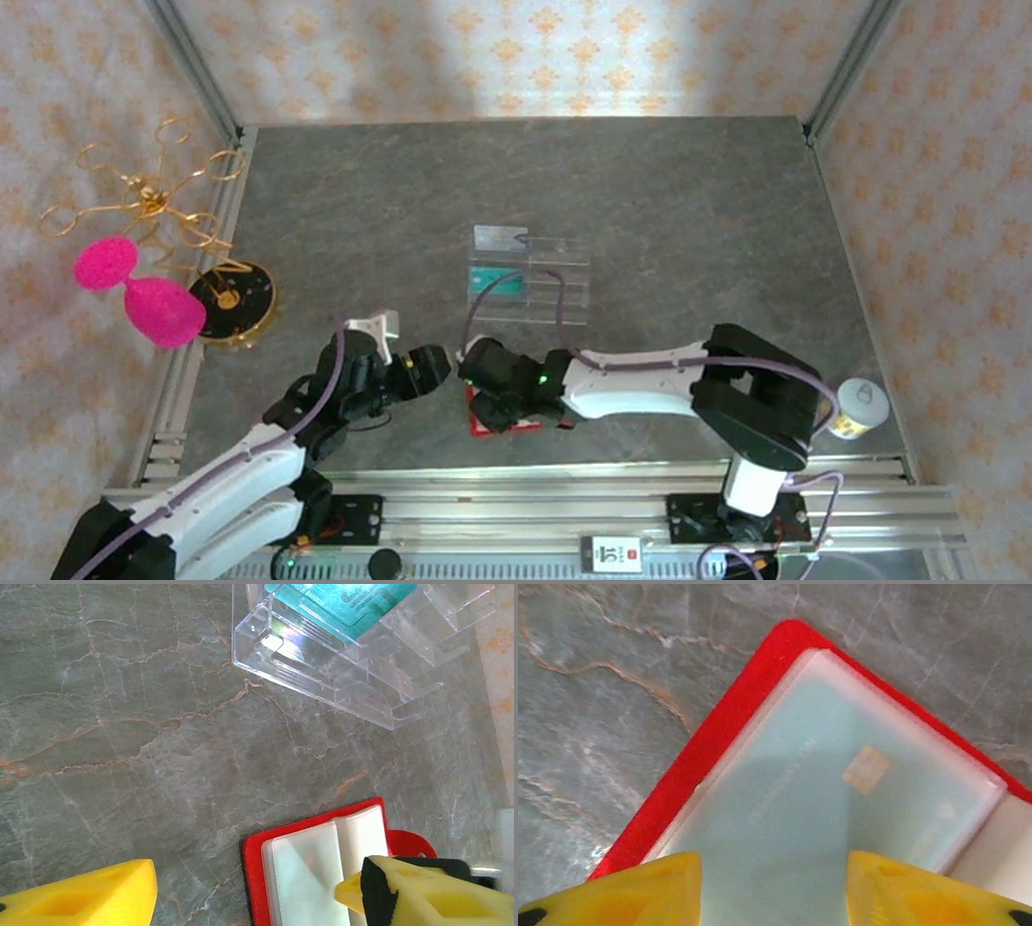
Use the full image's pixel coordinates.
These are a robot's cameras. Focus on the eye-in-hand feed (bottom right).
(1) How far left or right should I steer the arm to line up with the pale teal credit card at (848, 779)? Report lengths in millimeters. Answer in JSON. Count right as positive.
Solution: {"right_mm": 19}
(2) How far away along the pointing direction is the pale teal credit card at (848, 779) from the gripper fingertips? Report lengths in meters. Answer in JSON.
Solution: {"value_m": 0.013}
